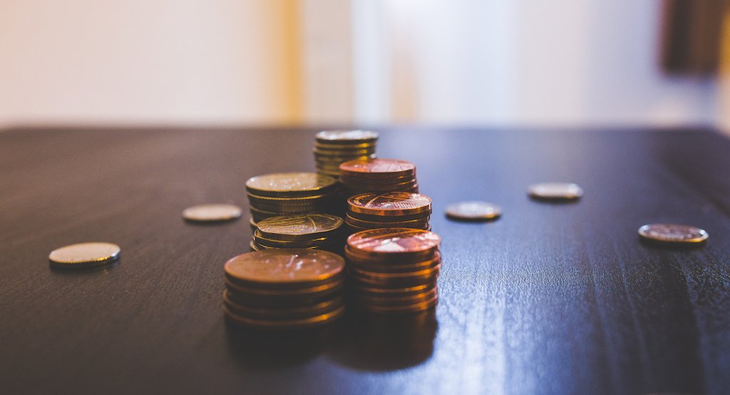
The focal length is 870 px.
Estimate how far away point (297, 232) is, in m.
0.19
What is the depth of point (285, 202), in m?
0.21
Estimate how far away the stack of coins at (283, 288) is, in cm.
16.3
